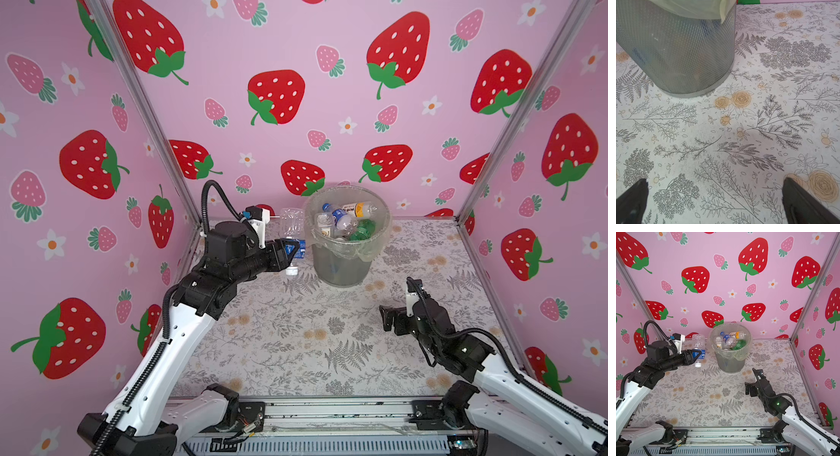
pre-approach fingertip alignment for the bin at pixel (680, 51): 5 cm to the left, then 7 cm up
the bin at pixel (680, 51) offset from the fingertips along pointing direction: 15 cm
